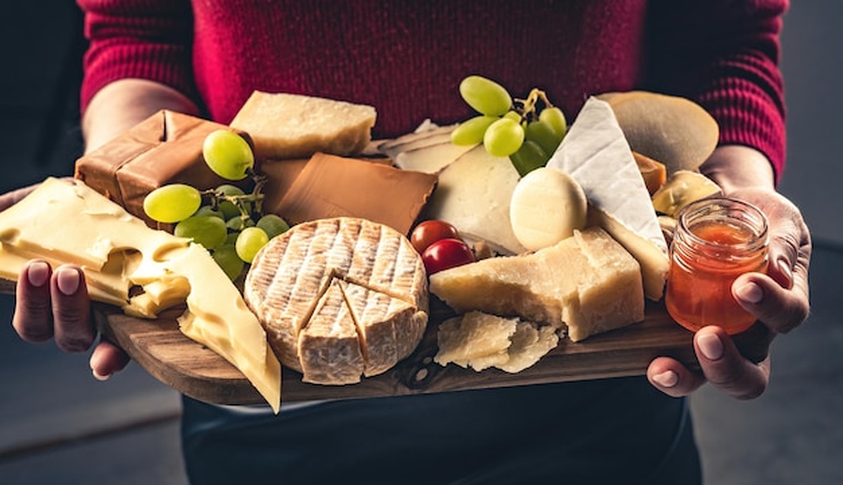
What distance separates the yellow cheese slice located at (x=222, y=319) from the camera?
It's about 82.5 cm away.

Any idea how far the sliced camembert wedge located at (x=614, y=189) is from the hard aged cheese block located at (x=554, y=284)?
Roughly 8.4 cm in a straight line.

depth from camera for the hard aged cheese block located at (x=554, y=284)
Maybe 86.0 cm.

